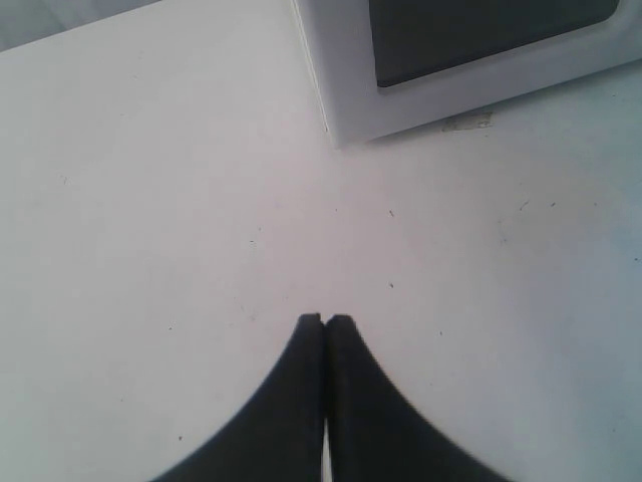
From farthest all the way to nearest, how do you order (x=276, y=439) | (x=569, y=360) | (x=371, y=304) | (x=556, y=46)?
(x=556, y=46)
(x=371, y=304)
(x=569, y=360)
(x=276, y=439)

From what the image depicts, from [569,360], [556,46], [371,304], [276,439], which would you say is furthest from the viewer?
[556,46]

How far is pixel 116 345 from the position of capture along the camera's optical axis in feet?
1.542

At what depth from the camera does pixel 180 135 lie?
597mm

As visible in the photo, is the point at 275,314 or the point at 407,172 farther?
the point at 407,172

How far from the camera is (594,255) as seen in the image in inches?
17.10

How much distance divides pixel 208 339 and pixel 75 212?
0.237m

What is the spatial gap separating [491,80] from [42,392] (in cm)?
51.7

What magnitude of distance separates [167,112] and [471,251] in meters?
0.405

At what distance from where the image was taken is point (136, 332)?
47.3 cm

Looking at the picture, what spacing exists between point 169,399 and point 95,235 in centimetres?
20.9

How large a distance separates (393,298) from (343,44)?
221mm

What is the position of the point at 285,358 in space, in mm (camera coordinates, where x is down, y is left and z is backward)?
(26, 6, -92)

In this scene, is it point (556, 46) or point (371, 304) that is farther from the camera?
point (556, 46)

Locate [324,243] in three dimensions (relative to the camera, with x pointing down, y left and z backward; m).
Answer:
(0.024, -0.005, -0.485)

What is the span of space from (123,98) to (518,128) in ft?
1.591

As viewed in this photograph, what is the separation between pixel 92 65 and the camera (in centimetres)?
69.7

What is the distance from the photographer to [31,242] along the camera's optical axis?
554mm

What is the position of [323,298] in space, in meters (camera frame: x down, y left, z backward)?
(0.074, -0.004, -0.455)

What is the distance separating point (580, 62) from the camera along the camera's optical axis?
0.511 meters

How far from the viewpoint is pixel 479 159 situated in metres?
0.508

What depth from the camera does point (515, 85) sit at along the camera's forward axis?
1.668ft

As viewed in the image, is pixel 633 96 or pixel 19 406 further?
pixel 633 96
